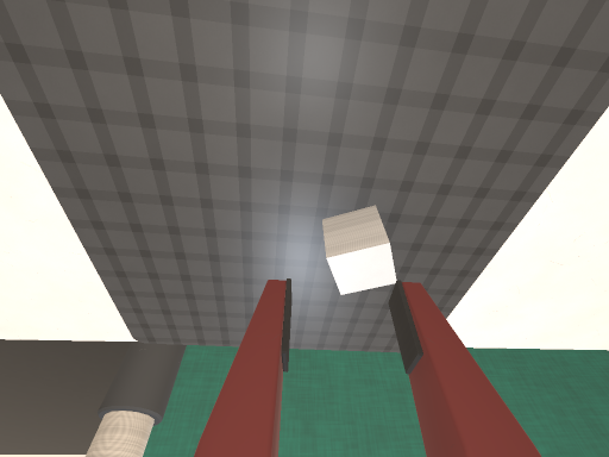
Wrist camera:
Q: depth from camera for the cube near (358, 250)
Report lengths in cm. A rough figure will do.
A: roughly 17cm
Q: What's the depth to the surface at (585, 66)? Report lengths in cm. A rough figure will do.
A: roughly 15cm
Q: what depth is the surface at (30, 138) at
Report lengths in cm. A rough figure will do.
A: roughly 16cm
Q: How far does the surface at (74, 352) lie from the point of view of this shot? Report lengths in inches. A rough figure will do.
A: roughly 74in
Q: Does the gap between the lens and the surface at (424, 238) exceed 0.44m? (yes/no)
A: no
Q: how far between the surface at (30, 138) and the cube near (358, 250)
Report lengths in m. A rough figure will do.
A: roughly 0.21m
